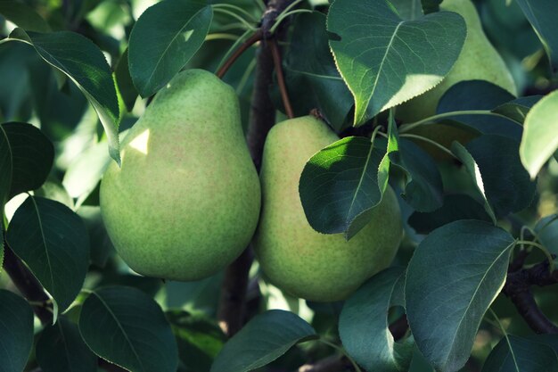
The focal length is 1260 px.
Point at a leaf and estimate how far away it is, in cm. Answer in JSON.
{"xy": [80, 73], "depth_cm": 57.8}
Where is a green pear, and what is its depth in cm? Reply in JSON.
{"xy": [184, 184], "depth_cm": 59.8}
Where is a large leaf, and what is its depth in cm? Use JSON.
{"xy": [52, 246], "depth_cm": 62.2}
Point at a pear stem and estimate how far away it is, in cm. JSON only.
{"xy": [281, 78], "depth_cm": 66.8}
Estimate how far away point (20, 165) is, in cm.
63.5
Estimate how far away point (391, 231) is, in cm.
63.7
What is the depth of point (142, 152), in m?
0.611
